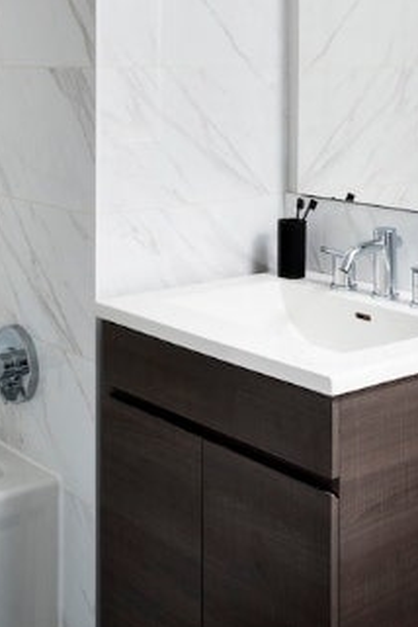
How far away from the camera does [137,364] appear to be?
7.31 ft

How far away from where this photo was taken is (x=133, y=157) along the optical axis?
2.35 m

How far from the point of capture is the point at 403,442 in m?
1.92

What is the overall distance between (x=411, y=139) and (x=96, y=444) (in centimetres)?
92

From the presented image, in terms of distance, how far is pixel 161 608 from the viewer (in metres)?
2.25

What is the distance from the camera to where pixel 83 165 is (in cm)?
232

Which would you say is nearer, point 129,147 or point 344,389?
point 344,389

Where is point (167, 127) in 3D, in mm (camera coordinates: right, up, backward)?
(-91, 400, -2401)

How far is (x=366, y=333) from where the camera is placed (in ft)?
7.58

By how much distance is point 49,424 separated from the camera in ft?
8.28

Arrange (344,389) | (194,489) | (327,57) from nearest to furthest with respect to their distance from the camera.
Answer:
1. (344,389)
2. (194,489)
3. (327,57)

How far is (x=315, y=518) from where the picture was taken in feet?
6.06

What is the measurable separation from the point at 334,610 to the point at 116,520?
0.65 m

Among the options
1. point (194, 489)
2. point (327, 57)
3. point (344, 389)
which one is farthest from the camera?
point (327, 57)

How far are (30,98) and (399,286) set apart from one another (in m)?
0.91

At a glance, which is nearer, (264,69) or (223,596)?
(223,596)

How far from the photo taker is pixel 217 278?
2547mm

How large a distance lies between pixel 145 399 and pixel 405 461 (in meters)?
0.55

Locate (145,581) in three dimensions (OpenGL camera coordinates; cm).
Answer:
(-13, -54, -229)

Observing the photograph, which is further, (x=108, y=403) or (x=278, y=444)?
(x=108, y=403)

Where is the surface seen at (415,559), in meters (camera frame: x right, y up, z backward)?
(0.35, -0.42, -1.98)

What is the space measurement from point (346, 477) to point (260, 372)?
229 millimetres

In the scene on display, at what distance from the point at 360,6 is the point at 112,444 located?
3.56ft
